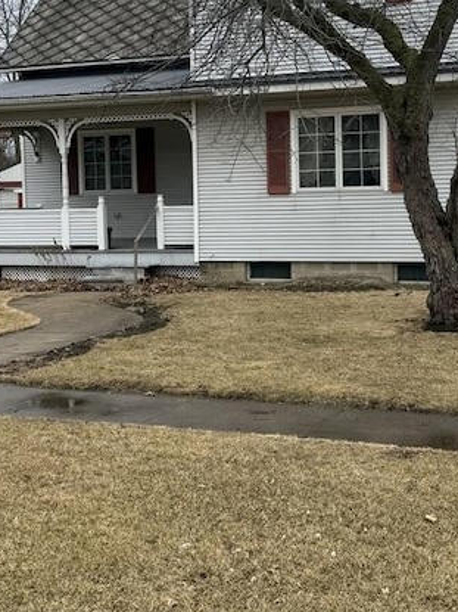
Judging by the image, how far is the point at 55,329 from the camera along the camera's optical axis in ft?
38.0

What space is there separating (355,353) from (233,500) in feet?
14.1

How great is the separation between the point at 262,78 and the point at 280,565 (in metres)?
8.78

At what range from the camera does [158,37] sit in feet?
53.6

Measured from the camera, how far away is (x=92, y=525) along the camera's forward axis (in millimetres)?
4651

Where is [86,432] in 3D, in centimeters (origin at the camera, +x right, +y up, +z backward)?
(-101, -89, -651)

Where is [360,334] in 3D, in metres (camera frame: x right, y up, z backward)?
(1.51, -0.32, -10.16)

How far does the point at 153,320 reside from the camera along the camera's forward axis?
12006 millimetres

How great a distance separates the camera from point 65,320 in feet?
40.4

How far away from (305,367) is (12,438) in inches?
116

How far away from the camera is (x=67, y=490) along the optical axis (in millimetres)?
5238

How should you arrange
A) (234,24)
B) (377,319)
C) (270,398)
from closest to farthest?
(270,398) < (234,24) < (377,319)

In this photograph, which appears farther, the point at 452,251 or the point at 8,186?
the point at 8,186

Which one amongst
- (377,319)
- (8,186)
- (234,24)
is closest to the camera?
(234,24)

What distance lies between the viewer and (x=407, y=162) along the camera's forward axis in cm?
1012

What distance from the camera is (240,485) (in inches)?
203

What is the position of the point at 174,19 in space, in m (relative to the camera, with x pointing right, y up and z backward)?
(-1.03, 5.35, -16.32)

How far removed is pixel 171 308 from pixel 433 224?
4.42 meters

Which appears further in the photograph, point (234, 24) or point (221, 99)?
point (221, 99)

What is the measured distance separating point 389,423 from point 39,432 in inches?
99.4

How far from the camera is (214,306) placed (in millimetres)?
13029

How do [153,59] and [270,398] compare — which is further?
[153,59]

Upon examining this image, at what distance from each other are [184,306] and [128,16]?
306 inches
